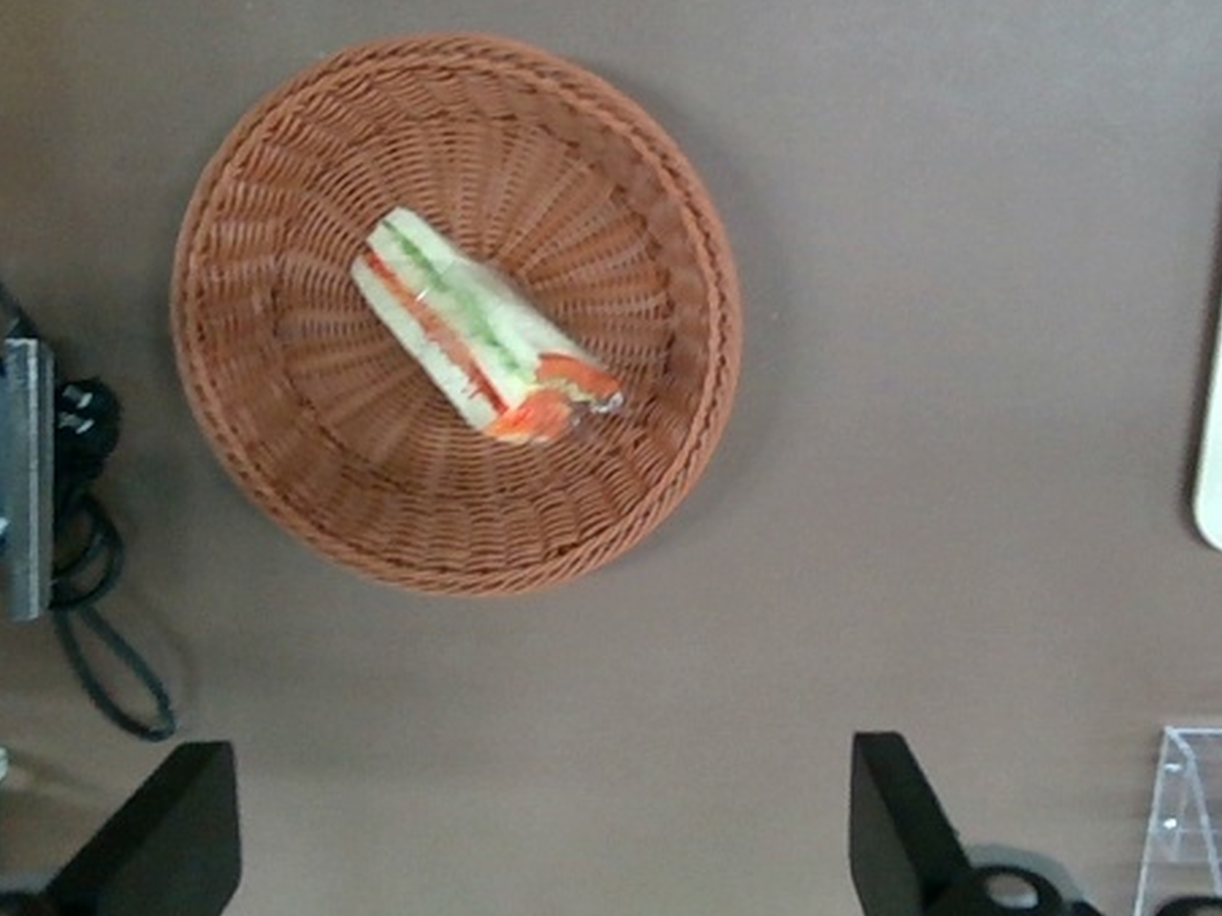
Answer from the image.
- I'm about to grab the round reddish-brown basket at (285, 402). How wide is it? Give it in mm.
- 291 millimeters
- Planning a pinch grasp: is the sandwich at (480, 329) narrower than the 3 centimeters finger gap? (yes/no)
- no
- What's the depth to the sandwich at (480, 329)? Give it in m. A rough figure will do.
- 0.49 meters
